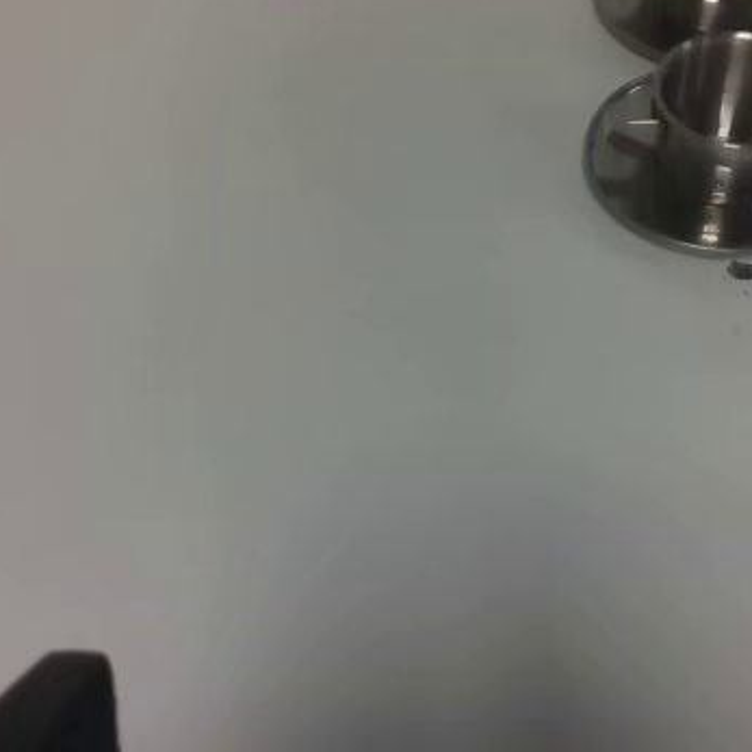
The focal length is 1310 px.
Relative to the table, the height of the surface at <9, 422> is 0.0 centimeters.
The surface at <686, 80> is 2.9 centimeters above the table.
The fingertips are 23.0 centimeters off the table.
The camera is 34.8 centimeters above the table.
